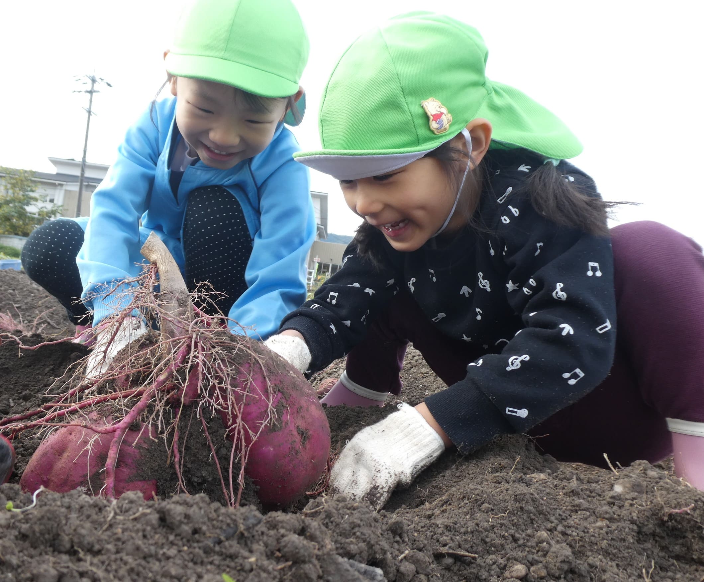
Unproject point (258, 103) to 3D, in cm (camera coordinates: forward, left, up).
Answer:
(201, 36, 73)

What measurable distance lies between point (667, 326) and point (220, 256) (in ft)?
6.05

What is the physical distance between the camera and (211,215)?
236 cm

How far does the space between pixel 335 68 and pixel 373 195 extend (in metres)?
0.39

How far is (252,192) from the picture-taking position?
97.7 inches

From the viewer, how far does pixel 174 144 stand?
2443mm

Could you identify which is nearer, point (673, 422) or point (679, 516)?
point (679, 516)

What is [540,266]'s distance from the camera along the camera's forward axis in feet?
4.78

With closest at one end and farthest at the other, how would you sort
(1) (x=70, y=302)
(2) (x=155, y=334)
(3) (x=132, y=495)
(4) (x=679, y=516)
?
(3) (x=132, y=495) < (4) (x=679, y=516) < (2) (x=155, y=334) < (1) (x=70, y=302)

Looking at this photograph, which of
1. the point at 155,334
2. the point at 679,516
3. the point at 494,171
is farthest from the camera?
the point at 494,171

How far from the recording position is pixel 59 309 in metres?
5.04

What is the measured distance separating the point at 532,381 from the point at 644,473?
328 millimetres

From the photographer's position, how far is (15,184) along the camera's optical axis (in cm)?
1809

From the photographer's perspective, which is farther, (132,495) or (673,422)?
(673,422)

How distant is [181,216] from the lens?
2.62 metres

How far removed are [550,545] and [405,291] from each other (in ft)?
3.89

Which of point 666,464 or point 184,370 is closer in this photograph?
point 184,370

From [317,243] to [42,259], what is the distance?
1498 cm

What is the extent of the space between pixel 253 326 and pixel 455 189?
2.35 feet

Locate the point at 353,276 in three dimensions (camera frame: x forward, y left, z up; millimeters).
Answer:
(2025, -6, 55)

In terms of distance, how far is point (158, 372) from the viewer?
1.19 meters

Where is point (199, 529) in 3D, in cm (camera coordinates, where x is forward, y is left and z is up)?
(75, 22, -34)

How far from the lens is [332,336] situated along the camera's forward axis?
6.30 ft
